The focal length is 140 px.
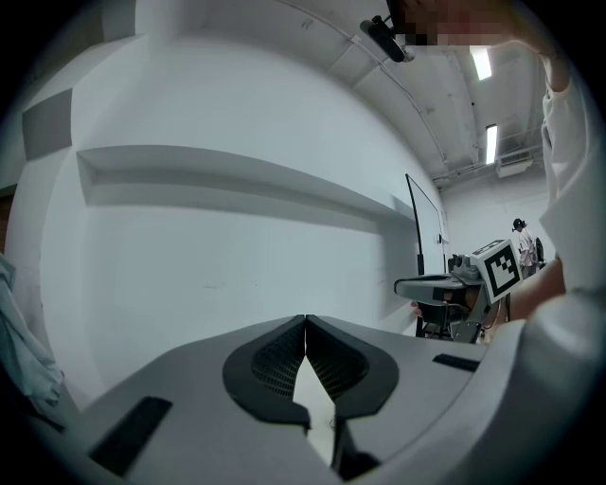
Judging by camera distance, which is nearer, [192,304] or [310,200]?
[192,304]

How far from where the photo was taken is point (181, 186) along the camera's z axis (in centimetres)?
45.0

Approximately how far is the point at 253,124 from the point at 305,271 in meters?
0.702

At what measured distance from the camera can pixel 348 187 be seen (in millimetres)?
713

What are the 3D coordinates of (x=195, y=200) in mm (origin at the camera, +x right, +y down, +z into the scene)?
(-426, -163, 478)

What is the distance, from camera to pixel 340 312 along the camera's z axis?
0.769 meters

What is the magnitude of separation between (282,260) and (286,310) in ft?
0.739

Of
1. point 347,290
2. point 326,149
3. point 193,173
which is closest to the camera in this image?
point 193,173

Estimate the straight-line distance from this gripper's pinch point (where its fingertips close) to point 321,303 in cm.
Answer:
66.4

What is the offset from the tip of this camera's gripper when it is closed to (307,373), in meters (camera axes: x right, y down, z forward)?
(0.009, 0.436, 0.304)

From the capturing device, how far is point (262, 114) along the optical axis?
0.508 meters

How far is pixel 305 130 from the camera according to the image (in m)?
0.627

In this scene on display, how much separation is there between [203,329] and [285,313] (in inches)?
13.56

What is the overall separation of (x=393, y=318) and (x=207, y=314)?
4.711 ft

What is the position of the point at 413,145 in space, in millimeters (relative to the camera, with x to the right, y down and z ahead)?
(2307, -2008, 2195)

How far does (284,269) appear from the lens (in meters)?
0.633

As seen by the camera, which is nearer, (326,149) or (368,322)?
(326,149)

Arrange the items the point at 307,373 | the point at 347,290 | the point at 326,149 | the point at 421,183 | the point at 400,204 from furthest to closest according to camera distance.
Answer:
the point at 421,183, the point at 400,204, the point at 347,290, the point at 326,149, the point at 307,373

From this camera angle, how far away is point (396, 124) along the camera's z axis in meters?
1.796

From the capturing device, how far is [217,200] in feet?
1.719

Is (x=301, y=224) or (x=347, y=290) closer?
(x=301, y=224)

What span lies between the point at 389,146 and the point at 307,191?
144.7cm

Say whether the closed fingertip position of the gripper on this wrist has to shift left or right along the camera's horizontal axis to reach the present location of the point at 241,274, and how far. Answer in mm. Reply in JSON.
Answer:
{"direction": "left", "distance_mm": 250}

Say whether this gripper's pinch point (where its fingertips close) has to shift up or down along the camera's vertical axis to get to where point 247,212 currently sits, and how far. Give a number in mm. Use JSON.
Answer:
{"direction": "up", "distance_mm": 177}

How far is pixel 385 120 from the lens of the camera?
164.7cm

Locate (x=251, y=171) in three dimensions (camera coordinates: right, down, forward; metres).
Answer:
(-0.214, -0.290, 0.542)

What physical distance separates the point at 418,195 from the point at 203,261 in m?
1.551
